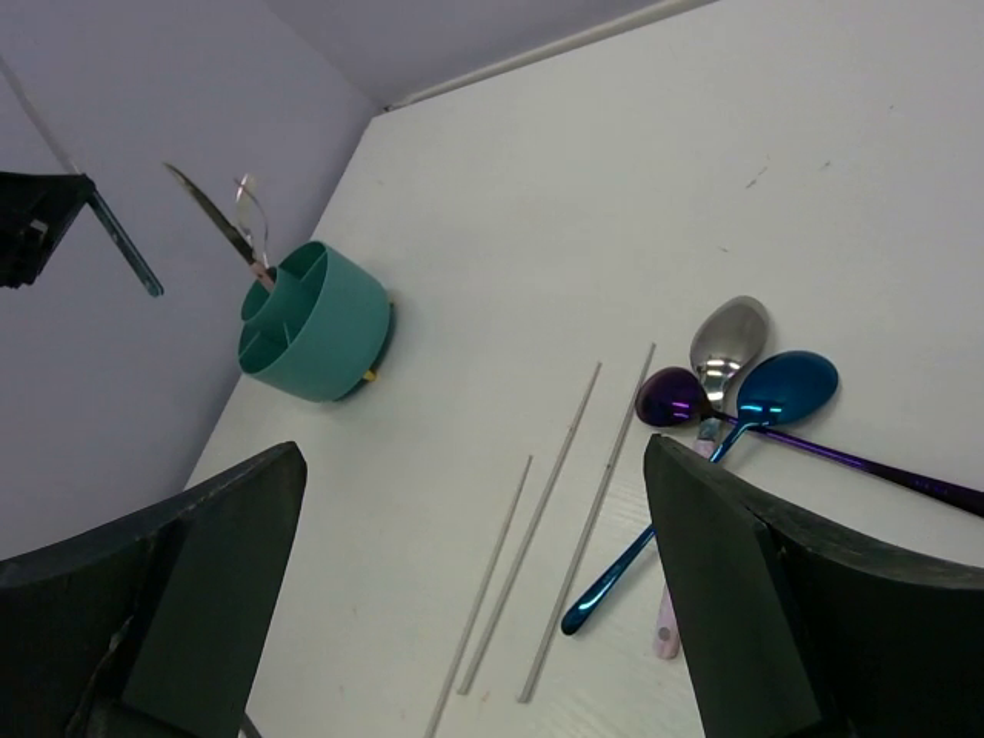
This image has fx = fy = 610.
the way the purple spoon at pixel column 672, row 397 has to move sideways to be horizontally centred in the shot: left.
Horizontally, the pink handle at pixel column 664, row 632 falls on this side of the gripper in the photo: right
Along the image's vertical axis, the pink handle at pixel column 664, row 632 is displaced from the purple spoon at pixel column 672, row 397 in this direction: down.
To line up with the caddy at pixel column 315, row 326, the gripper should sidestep left.
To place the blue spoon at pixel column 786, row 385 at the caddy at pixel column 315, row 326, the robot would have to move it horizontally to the left in the image.
